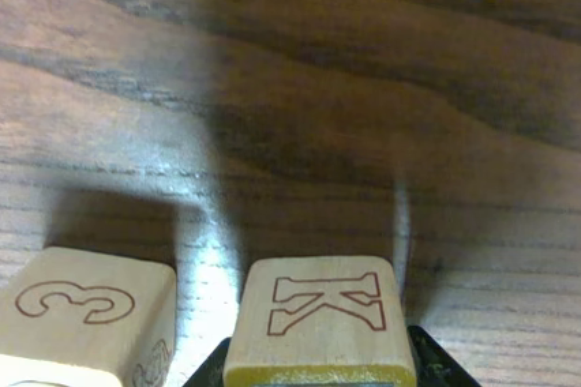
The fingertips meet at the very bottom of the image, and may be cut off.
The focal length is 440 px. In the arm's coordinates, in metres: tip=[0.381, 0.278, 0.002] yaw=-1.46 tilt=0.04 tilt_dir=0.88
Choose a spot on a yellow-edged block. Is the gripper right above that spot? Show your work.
Yellow-edged block: at (321, 372)
Going straight down, the gripper lands at: (311, 370)
Gap right in the picture ≈ 0.003 m
Gap up in the picture ≈ 0.018 m
Picture right, in the arm's axes = (cos(yaw), sin(yaw)) = (cos(-1.46), sin(-1.46)) = (0.111, -0.994)
Picture up, in the arm's axes = (-sin(yaw), cos(yaw)) = (0.994, 0.111)
Move = gap right × picture right + gap up × picture up = 0.003 × (0.111, -0.994) + 0.018 × (0.994, 0.111) = (0.018, -0.001) m
Target = tip + move = (0.381, 0.278) + (0.018, -0.001) = (0.399, 0.277) m
Distance to move = √(0.018² + (-0.001)²) = 0.018 m
Lined up (within 0.02 m)? 0.018 < 0.02, so yes
